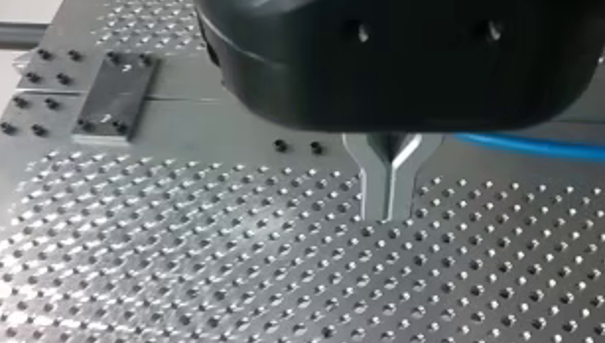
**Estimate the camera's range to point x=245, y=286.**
43.2 cm

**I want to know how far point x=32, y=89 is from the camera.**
56.5 cm

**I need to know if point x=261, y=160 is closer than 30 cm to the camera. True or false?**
False

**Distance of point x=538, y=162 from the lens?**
46.4 cm

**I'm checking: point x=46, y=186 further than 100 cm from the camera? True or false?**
False

